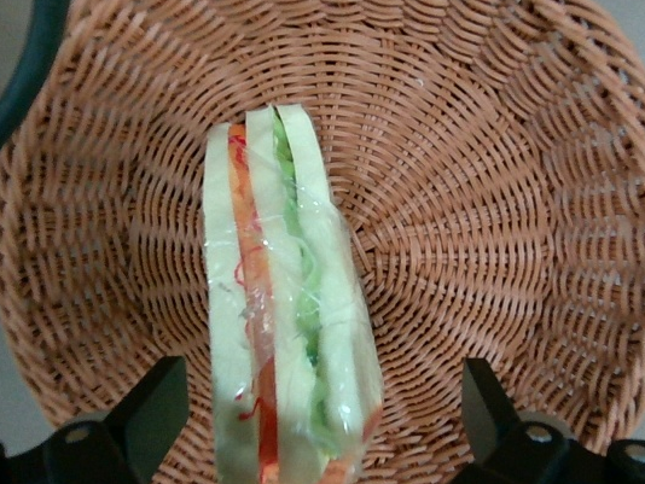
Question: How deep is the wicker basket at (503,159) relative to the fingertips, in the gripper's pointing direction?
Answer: 0.068 metres.

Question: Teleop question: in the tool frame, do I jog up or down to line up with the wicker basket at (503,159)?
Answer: Up.

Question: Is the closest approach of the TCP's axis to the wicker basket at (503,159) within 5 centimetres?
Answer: No.

